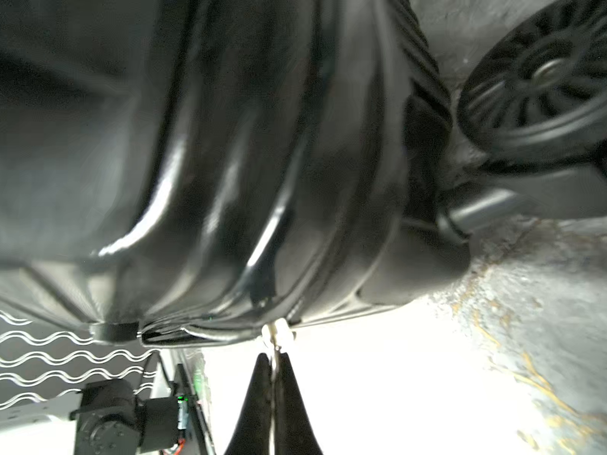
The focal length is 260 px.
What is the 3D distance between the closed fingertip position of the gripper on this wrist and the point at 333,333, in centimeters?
10.4

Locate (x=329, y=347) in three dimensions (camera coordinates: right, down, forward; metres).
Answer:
(0.018, 0.083, 0.193)

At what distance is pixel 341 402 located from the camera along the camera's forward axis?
0.176 metres

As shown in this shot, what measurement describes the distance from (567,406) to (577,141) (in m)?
0.092

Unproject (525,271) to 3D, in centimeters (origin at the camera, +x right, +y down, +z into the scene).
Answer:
(9.0, 1.7, 11.4)

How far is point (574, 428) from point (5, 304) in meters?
0.176

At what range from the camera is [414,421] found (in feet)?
0.453

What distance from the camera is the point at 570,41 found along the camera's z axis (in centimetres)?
6.7

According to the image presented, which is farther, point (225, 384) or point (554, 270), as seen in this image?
point (225, 384)

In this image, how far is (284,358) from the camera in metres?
0.088

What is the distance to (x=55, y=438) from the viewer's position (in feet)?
0.929

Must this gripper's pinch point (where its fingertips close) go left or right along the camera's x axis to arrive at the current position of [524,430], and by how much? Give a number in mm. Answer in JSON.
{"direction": "right", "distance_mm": 92}

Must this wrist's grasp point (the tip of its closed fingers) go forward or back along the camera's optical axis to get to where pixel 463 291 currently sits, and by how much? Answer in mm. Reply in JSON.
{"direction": "forward", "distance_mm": 35}

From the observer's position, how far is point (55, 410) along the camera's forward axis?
312 mm

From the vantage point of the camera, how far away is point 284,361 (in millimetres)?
86

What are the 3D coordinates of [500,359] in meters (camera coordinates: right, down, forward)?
(0.082, 0.052, 0.116)

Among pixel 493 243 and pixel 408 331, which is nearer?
pixel 493 243

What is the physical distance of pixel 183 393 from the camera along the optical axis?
41.9 centimetres

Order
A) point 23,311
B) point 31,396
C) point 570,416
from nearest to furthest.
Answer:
1. point 23,311
2. point 570,416
3. point 31,396

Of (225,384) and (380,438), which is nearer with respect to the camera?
(380,438)

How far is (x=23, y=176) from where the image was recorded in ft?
0.142

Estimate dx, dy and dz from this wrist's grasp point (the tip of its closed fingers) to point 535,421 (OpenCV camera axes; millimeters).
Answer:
(95, 18, 10)

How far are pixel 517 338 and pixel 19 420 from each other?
0.506 m

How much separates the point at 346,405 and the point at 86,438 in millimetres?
341

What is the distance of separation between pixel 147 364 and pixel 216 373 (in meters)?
0.446

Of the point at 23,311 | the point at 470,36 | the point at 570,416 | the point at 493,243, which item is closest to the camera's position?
the point at 23,311

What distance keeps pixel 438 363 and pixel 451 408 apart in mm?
17
